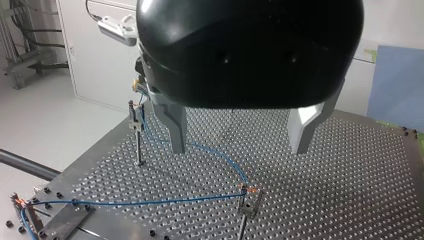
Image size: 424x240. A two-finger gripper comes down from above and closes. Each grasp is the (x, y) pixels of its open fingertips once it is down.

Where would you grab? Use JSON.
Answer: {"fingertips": [[226, 190], [274, 207]]}

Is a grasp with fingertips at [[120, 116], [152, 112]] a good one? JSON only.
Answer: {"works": true}

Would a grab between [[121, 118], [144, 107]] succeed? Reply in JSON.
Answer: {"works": true}

